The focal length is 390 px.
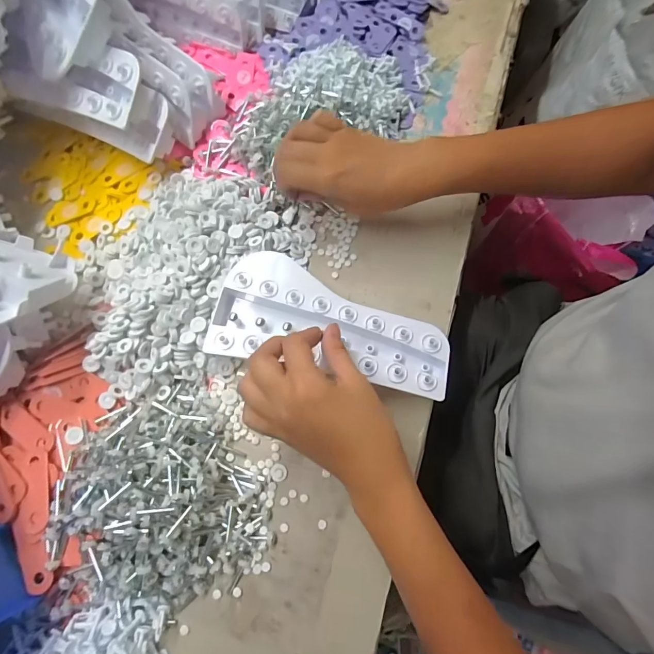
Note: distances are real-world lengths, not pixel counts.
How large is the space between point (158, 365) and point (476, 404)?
0.34 metres

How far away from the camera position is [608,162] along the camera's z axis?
367 millimetres

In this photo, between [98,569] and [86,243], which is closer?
[98,569]

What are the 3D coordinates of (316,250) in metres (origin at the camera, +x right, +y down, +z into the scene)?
(-0.011, -0.086, 0.433)

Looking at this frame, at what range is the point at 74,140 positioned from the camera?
488 millimetres

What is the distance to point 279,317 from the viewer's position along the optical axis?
0.40 meters

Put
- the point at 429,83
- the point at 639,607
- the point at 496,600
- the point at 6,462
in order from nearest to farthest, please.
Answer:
1. the point at 639,607
2. the point at 6,462
3. the point at 429,83
4. the point at 496,600

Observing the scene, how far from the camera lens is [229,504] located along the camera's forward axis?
0.34 m

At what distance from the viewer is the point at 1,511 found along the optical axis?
330 millimetres

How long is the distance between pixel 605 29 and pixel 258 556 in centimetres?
100.3

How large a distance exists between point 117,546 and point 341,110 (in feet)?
1.61

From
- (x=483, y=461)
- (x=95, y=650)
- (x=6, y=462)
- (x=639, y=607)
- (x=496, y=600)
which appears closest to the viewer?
(x=639, y=607)

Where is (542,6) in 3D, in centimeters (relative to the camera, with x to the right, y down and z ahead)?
(52.1, -77.3, 93.0)

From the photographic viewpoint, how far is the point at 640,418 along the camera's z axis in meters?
0.26

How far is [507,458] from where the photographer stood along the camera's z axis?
0.42 meters

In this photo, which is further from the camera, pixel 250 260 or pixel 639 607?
pixel 250 260

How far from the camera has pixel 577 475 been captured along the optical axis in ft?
0.96

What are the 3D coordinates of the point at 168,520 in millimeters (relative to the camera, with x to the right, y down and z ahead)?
(-131, 160, 319)

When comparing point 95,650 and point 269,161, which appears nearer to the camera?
point 95,650

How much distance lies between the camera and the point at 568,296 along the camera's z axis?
626 mm

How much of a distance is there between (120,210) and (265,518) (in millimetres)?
367

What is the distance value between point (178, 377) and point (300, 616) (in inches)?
9.35

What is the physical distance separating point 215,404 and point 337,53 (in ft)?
1.41
